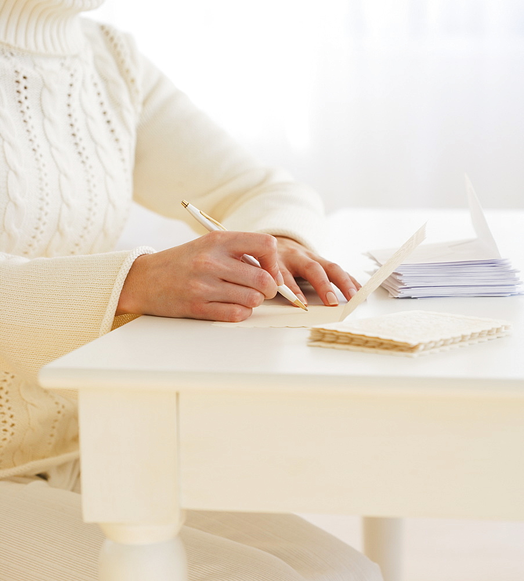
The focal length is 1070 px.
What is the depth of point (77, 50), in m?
1.203
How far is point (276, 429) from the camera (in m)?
0.665
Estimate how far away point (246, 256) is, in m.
0.852
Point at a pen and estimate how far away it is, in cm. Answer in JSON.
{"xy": [245, 258], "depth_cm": 85.0}
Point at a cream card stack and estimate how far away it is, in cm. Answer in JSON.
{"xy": [402, 322], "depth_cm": 75.0}
